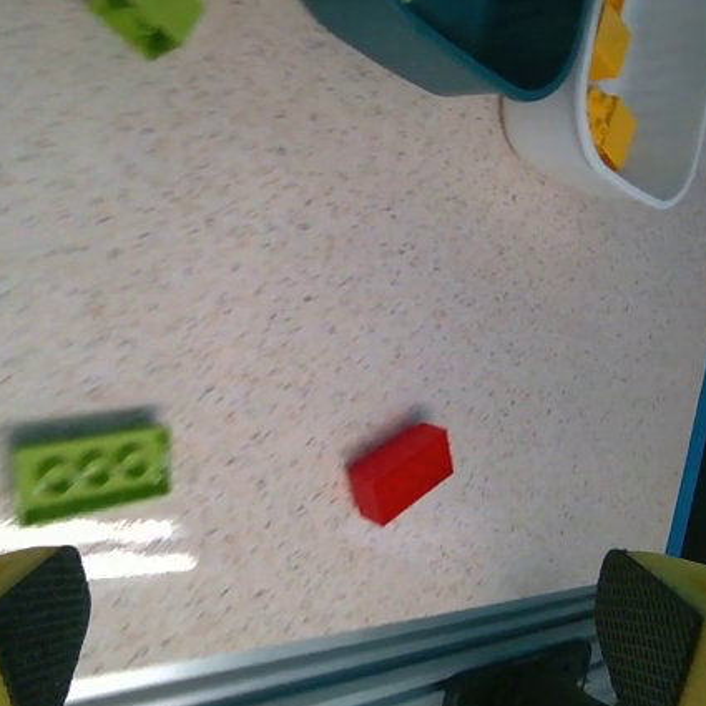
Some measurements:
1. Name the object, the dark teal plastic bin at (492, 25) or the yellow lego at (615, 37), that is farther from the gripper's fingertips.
the yellow lego
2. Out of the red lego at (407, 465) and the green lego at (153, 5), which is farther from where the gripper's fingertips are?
the red lego
